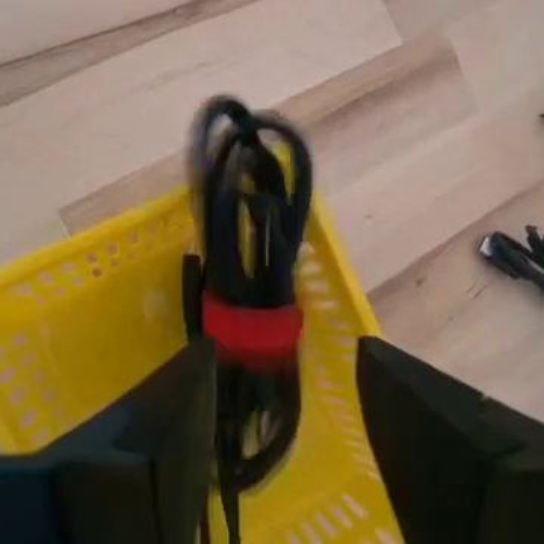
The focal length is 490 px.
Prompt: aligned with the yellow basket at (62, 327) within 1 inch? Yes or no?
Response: No

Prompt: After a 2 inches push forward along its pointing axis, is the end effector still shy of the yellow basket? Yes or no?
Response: Yes

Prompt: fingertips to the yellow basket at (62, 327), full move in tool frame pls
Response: 3.1 inches left, 1.0 inches down, 2.7 inches forward

